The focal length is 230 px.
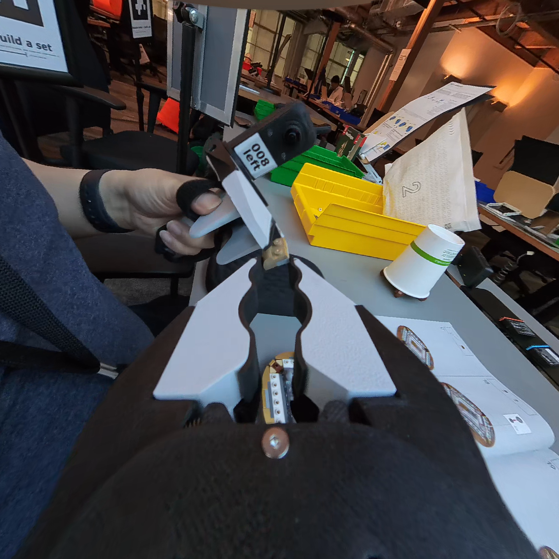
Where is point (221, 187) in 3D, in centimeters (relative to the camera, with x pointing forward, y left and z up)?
(19.1, 4.7, 7.5)

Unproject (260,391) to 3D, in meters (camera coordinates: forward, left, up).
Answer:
(0.239, 0.019, -0.114)

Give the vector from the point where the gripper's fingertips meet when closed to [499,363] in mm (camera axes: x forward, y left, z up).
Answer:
(234, -364, -151)

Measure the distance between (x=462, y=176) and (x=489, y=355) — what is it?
33.9cm

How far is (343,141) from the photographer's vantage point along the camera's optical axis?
1132 mm

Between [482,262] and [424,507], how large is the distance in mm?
692

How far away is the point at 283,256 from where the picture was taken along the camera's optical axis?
0.134 m

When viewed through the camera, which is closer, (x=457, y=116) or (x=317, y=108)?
(x=457, y=116)

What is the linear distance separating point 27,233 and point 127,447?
169 millimetres

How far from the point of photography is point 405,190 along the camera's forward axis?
0.554m

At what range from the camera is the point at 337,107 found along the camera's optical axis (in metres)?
4.307

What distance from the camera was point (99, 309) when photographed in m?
0.182

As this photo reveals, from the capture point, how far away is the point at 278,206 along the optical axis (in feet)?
1.919

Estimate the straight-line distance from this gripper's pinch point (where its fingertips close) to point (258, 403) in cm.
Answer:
15.4

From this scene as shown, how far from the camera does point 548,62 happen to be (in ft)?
15.480

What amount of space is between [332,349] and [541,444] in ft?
1.304

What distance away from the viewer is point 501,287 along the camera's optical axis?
203.4 cm

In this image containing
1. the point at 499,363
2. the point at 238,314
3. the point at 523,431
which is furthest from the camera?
the point at 499,363

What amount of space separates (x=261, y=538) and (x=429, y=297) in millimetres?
533

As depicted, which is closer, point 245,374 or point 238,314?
point 245,374

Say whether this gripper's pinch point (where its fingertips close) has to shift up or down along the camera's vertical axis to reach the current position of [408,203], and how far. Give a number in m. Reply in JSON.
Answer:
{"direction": "up", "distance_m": 0.163}

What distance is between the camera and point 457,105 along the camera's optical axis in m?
0.838

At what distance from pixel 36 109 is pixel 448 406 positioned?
4.719ft

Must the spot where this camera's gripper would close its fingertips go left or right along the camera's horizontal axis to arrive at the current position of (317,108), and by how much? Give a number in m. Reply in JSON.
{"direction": "right", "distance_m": 0.783}

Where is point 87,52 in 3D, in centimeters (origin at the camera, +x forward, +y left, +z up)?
(109.1, 89.5, 105.6)

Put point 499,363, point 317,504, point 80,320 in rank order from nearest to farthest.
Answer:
1. point 317,504
2. point 80,320
3. point 499,363

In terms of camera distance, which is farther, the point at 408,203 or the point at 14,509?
the point at 408,203
